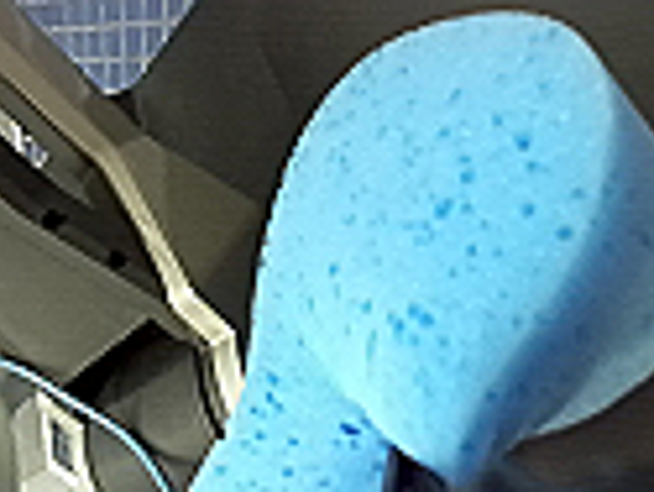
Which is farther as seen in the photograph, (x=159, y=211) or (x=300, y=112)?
(x=300, y=112)

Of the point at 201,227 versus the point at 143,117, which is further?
the point at 143,117

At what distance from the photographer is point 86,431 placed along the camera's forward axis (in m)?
0.26

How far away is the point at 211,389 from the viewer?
0.638ft

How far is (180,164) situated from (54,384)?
137 millimetres

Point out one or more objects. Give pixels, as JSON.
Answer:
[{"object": "sponge", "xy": [478, 264]}]

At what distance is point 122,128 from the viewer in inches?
8.93

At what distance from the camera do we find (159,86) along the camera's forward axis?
0.43 m

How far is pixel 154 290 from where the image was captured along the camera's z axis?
197 mm

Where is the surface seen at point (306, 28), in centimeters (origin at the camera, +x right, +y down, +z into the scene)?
(-1.2, -12.5, 26.4)

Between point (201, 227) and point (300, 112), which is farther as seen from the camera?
point (300, 112)

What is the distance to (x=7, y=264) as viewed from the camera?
0.702 ft

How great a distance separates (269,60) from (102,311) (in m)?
0.18

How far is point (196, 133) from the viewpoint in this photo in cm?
38.7

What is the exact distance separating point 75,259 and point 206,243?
52 mm

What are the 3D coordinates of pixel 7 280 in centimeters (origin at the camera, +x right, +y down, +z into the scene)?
(-14.8, 1.6, 22.0)

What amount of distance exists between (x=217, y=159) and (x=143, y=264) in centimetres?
18.1

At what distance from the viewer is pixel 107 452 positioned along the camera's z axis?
0.819 ft
